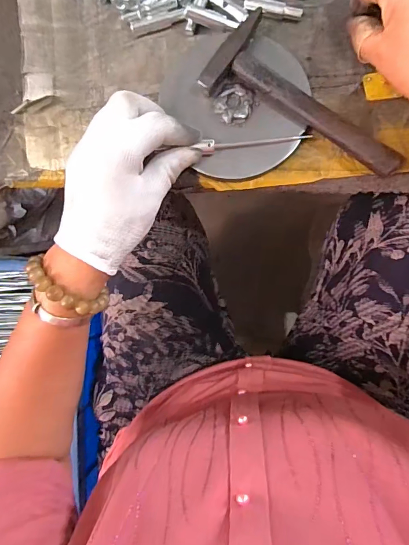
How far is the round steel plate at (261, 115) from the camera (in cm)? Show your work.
Opposite edges: (159, 92), (311, 92)
Physical size ≈ 13.2 cm
Size in the image = 311 - 159 = 152 px
Focal length ≈ 370 px
Distance = focal length × physical size / size in the image = 370 × 13.2 / 152 = 32.1 cm
